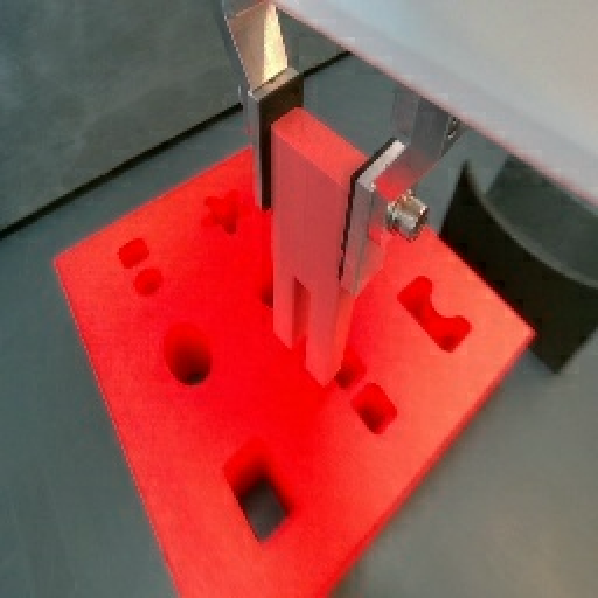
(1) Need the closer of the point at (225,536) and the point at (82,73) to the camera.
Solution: When the point at (225,536) and the point at (82,73) are compared by distance to the camera, the closer is the point at (225,536).
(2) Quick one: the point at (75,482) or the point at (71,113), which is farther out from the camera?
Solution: Of the point at (71,113) and the point at (75,482), the one with the larger depth is the point at (71,113).
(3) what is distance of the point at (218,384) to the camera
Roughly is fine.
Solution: The range from the camera to the point at (218,384) is 8 inches.
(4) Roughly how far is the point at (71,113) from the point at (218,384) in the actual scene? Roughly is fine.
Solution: The direct distance between the point at (71,113) and the point at (218,384) works out to 11 inches.
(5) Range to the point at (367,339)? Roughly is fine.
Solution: From the viewpoint of this photo, the point at (367,339) is 9 inches away.
